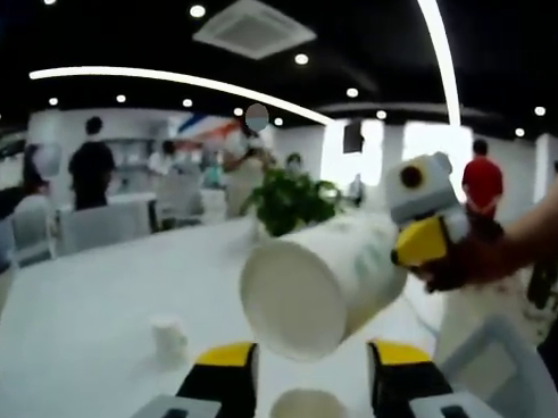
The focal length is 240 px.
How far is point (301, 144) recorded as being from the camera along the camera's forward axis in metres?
6.550

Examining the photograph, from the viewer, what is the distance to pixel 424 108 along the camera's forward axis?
156.49 inches

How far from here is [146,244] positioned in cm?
95.9

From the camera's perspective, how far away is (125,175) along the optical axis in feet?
13.865

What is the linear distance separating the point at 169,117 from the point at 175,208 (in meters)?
3.326

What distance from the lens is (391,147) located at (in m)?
5.058

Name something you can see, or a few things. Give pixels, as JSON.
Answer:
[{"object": "window", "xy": [424, 143]}, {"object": "white table", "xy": [88, 325]}]

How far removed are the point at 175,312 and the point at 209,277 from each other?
20.3 cm

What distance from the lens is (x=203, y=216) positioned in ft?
8.098

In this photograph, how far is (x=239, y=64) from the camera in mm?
3661

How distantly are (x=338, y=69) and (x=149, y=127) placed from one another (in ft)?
12.768

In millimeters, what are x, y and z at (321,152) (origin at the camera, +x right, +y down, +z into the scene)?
(1077, -1497, 6209)

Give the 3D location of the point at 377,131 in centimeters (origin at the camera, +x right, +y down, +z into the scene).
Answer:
(227.8, -191.4, 521.9)

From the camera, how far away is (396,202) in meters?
0.239

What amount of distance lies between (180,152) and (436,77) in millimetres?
5257

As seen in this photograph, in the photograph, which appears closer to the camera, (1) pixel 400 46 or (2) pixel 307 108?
(1) pixel 400 46

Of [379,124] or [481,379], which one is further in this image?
[379,124]

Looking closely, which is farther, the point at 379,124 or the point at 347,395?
the point at 379,124
